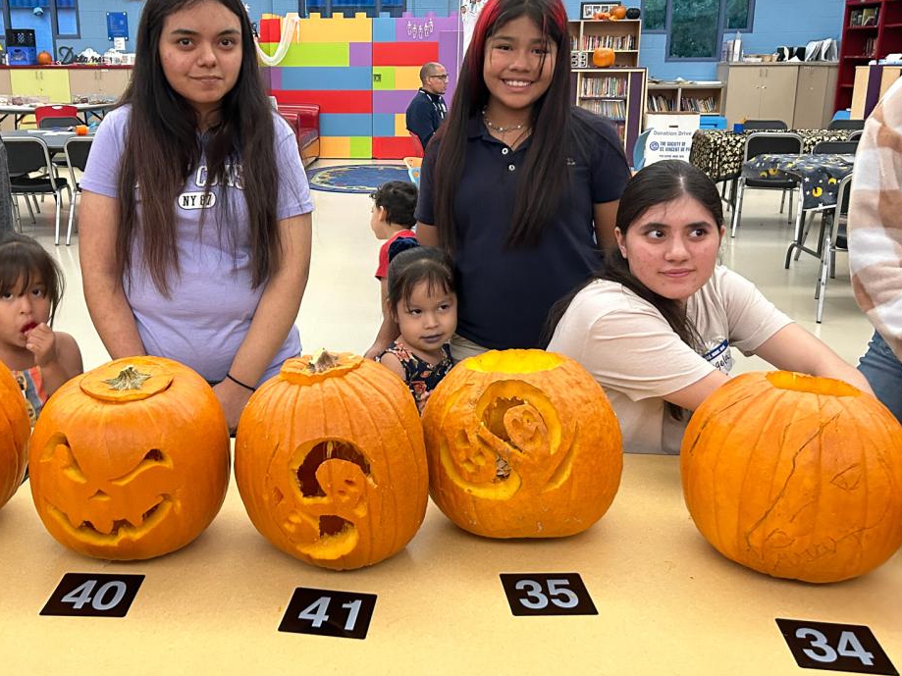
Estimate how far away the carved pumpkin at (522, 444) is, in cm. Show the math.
Edges: (425, 444), (621, 444)
Real span ≈ 26.1 cm
Span in the image = 621 - 425 = 196 px
Focal length ≈ 810 px
Distance = focal length · real span / span in the image = 810 · 26.1 / 196 = 107.9 cm
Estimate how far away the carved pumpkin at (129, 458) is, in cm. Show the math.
Edges: (129, 357), (129, 561)
Real span ≈ 26.1 cm
Span in the image = 561 - 357 = 204 px
Distance = focal length · real span / span in the image = 810 · 26.1 / 204 = 103.6 cm
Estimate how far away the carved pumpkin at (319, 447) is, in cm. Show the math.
Edges: (334, 352), (334, 571)
Real span ≈ 27.6 cm
Span in the image = 571 - 352 = 219 px
Distance = focal length · real span / span in the image = 810 · 27.6 / 219 = 102.1 cm
